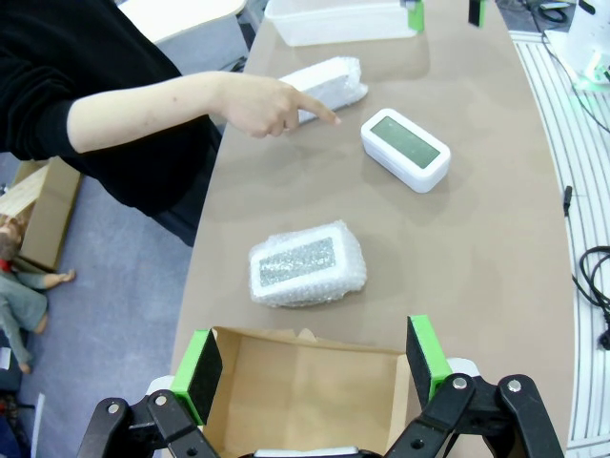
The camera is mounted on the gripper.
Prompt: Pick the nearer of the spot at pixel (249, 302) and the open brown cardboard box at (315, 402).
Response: The open brown cardboard box at (315, 402)

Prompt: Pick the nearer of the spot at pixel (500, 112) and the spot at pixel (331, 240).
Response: The spot at pixel (331, 240)

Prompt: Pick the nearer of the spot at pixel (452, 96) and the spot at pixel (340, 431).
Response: The spot at pixel (340, 431)

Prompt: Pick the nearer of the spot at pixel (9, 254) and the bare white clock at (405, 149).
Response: The bare white clock at (405, 149)

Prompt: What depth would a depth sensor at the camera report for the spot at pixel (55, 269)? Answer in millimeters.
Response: About 2051 mm

